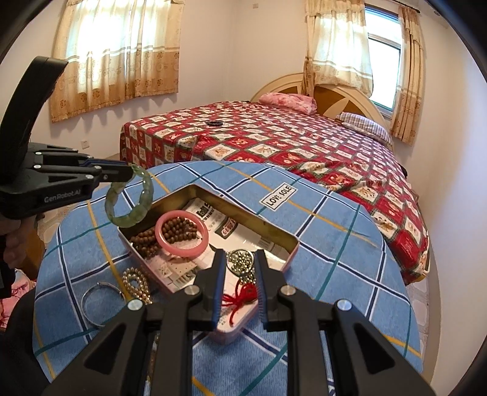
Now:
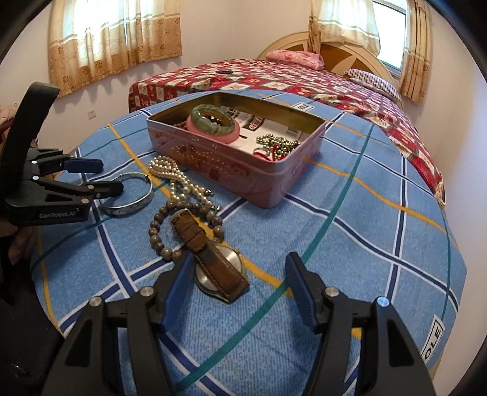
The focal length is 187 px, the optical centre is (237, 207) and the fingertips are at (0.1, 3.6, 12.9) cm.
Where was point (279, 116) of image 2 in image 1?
[253, 224]
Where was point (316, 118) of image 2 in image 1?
[291, 236]
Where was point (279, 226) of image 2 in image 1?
[231, 362]
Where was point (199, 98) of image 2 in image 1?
[172, 194]
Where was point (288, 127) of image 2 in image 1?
[261, 237]
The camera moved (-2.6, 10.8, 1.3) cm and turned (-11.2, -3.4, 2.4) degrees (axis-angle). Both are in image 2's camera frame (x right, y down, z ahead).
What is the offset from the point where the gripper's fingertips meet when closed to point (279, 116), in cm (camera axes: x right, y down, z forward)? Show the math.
Same point in image 1: (253, 224)
Lens distortion: too large to triangulate
Depth ≈ 25.2 cm
Right of the camera ≈ 6.3 cm
Down from the camera ≈ -13.7 cm
From the fingertips = (right, down, depth) - fingertips = (6.3, -13.7, 25.2) - (0.1, 3.6, 12.9) = (6.2, -17.3, 12.3) cm
Between the fingers? no
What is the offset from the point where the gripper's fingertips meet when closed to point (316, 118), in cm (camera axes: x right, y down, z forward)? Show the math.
Same point in image 1: (291, 236)
Lens distortion: too large to triangulate
Depth ≈ 21.5 cm
Right of the camera ≈ 10.6 cm
Down from the camera ≈ -12.0 cm
From the fingertips = (right, down, depth) - fingertips = (10.6, -12.0, 21.5) - (0.1, 3.6, 12.9) = (10.5, -15.6, 8.6) cm
Between the fingers? no
